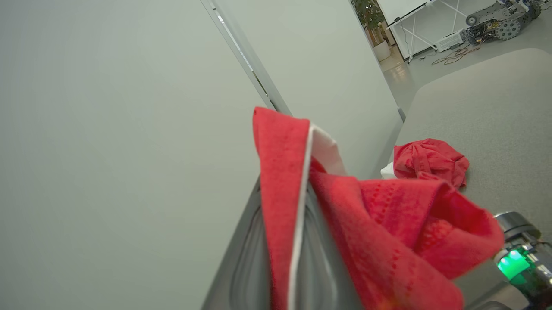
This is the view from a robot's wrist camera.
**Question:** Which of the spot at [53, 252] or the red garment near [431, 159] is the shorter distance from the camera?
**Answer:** The spot at [53, 252] is closest.

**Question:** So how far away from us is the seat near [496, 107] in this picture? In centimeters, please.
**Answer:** The depth is 60.9 centimeters.

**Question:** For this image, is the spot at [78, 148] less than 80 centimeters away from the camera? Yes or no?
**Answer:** Yes.

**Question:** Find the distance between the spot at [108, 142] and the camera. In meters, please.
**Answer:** The depth is 0.410 meters.

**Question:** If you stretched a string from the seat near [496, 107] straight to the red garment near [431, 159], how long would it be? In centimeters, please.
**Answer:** Roughly 39.3 centimeters in a straight line.

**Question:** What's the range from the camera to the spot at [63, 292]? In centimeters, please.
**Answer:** Its depth is about 33.2 centimeters.

